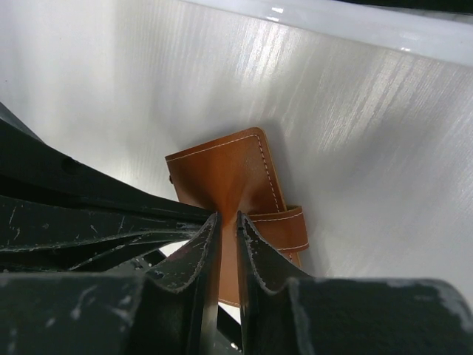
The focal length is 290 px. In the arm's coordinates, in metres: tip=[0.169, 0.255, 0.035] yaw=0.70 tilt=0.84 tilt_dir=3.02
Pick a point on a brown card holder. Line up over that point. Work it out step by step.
Brown card holder: at (225, 175)
Where the gripper would land: (256, 204)
Gap right in the image ≈ -0.010 m
Gap up in the image ≈ 0.019 m
Image right, in the arm's axes = (cos(yaw), sin(yaw)) = (cos(0.70), sin(0.70)) = (0.765, 0.644)
Image up, in the arm's axes = (-sin(yaw), cos(yaw)) = (-0.644, 0.765)
Move = gap right × image right + gap up × image up = -0.010 × (0.765, 0.644) + 0.019 × (-0.644, 0.765) = (-0.020, 0.008) m
Target = tip + move = (0.169, 0.255) + (-0.020, 0.008) = (0.149, 0.263) m
Distance to move = √((-0.020)² + 0.008²) = 0.022 m
Lined up before the move (within 0.02 m)? 0.022 ≥ 0.02, so no
